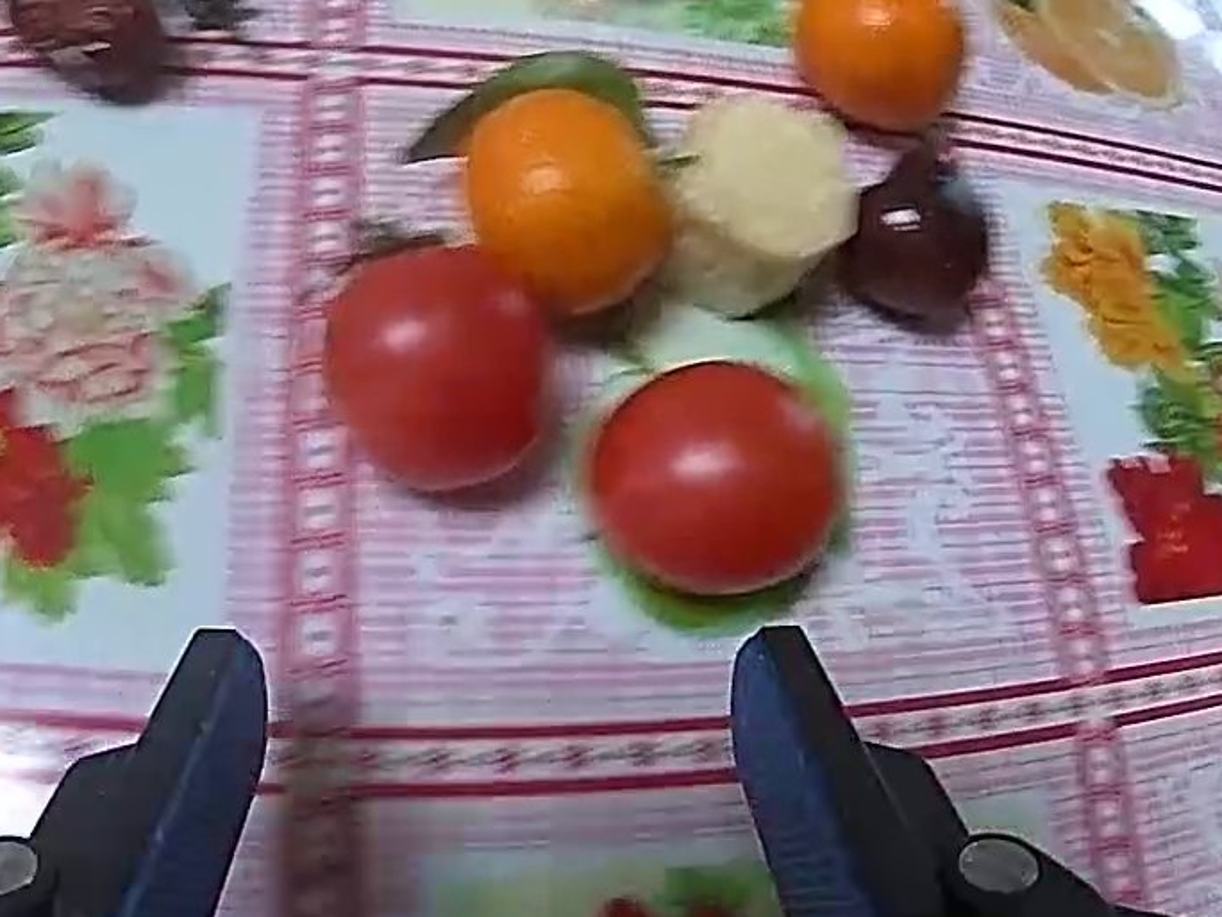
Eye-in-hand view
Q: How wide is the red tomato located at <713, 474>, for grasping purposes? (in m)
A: approximately 0.035 m
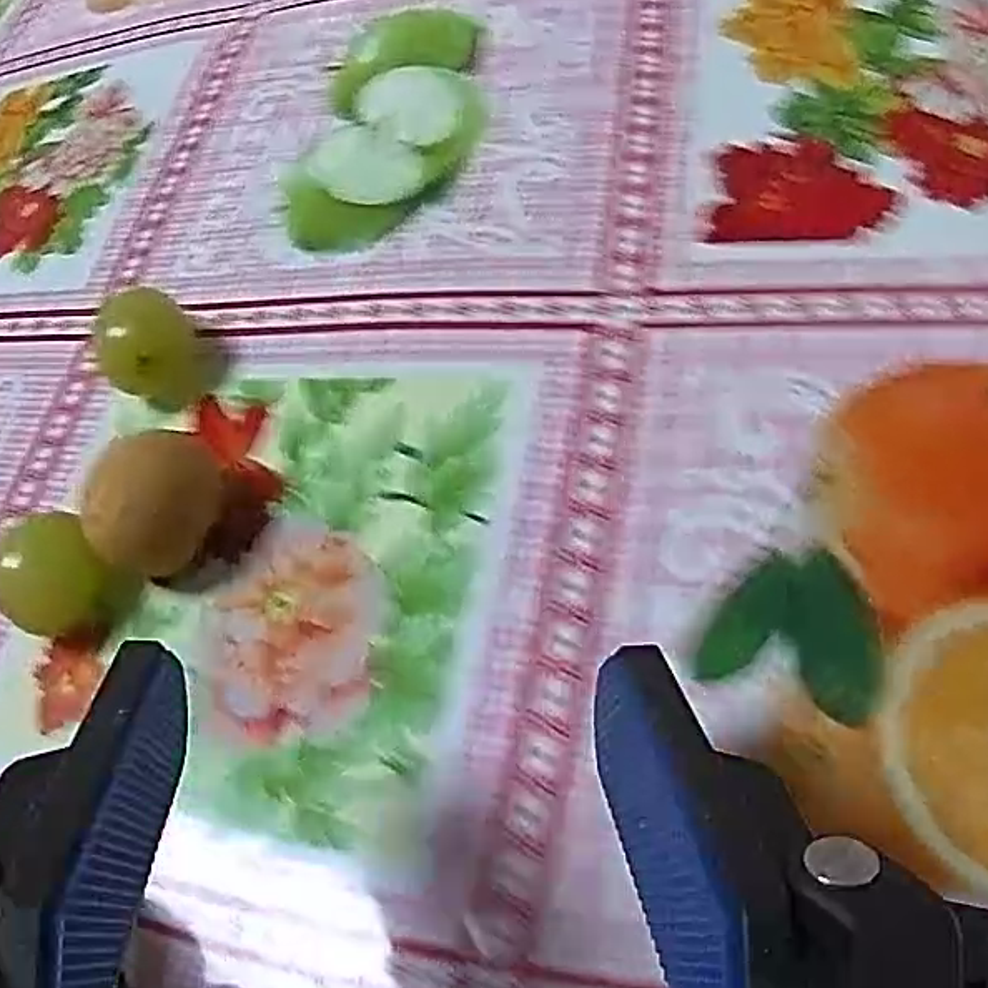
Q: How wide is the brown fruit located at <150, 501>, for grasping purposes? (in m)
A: approximately 0.025 m
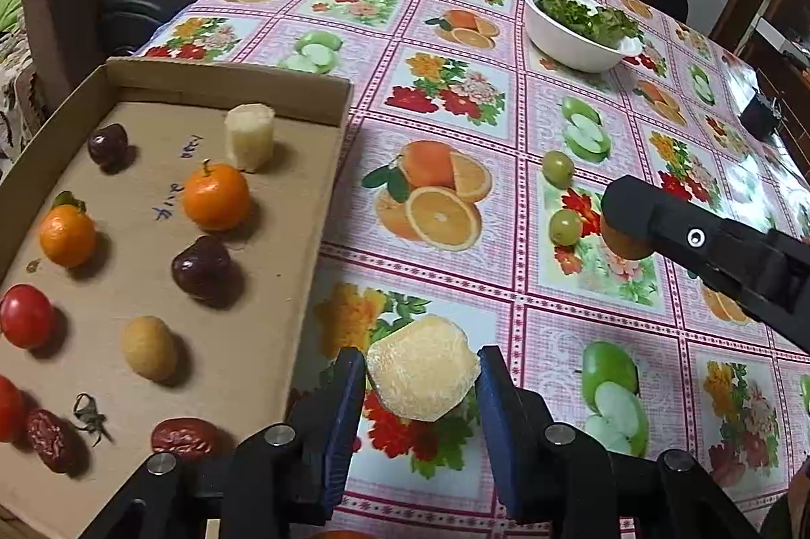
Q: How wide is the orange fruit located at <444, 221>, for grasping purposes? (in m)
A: approximately 0.048 m
